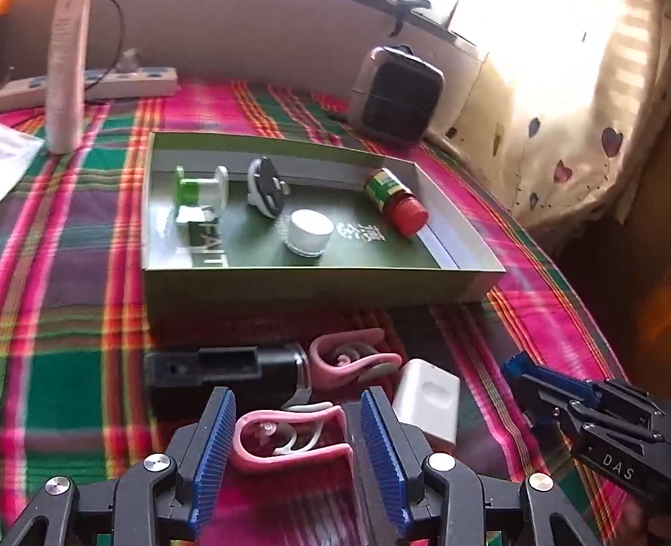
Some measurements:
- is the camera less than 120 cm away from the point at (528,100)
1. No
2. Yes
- 2
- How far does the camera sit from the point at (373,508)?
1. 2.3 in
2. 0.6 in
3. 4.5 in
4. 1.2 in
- 3
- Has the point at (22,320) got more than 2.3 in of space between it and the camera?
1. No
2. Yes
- 2
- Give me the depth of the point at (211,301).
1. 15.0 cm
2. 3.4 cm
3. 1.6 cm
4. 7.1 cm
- 1
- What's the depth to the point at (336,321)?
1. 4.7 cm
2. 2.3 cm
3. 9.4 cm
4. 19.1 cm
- 4
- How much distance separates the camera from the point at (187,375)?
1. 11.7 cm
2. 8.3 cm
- 1
